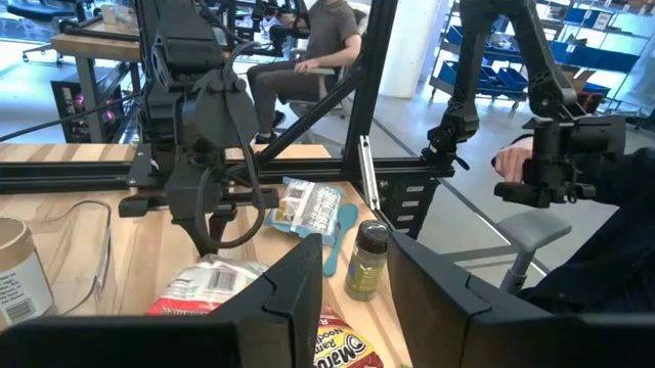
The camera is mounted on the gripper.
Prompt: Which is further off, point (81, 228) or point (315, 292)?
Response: point (81, 228)

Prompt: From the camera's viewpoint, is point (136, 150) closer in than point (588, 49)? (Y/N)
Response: Y

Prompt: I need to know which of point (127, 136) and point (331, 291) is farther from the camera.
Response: point (127, 136)

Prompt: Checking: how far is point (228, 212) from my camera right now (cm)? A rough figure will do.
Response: 40 cm

